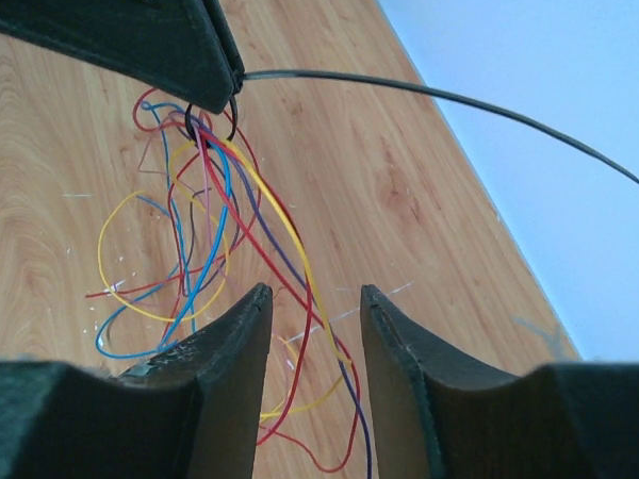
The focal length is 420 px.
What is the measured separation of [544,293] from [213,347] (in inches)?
21.93

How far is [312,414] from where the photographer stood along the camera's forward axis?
1.135 ft

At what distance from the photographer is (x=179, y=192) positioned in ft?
1.307

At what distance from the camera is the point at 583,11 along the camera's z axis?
1.513 ft

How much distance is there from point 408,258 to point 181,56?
0.378 m

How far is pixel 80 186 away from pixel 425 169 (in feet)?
1.323

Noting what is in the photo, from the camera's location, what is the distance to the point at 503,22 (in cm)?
54.5

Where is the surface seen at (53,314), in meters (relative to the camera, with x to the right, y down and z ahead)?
(-0.200, 0.057, 0.309)

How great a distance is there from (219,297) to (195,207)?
0.094 meters

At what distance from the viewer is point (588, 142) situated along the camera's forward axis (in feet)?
1.555

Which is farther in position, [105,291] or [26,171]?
[26,171]

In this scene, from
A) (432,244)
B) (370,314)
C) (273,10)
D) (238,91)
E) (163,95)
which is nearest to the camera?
(370,314)

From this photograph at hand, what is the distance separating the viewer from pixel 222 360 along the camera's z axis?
80 mm

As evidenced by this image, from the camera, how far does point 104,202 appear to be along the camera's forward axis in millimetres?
366

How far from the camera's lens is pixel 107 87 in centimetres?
42.5

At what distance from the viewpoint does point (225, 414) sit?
0.073m

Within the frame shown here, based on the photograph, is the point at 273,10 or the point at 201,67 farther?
the point at 273,10

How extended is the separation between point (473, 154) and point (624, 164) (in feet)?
0.660

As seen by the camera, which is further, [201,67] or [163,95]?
[163,95]

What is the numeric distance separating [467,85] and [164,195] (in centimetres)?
46.3

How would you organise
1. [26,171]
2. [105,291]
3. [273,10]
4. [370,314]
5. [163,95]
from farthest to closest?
[273,10] → [163,95] → [26,171] → [105,291] → [370,314]

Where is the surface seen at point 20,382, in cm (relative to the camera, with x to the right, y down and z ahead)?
(-2.4, 1.2, 3.3)

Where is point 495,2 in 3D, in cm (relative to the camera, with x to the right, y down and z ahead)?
(23.7, -31.9, 55.1)
